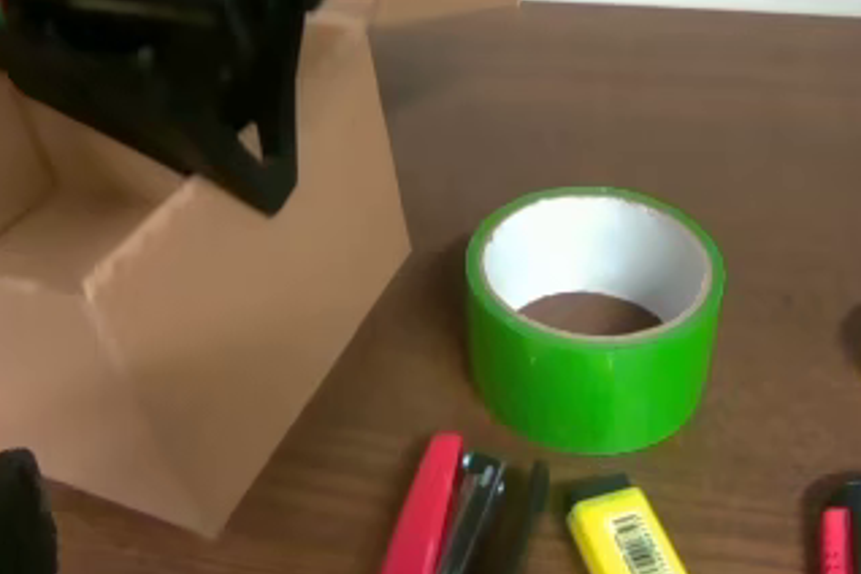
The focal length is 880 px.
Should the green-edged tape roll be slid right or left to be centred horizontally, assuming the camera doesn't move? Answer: Left
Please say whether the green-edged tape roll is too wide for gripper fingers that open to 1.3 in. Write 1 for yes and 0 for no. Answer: 1
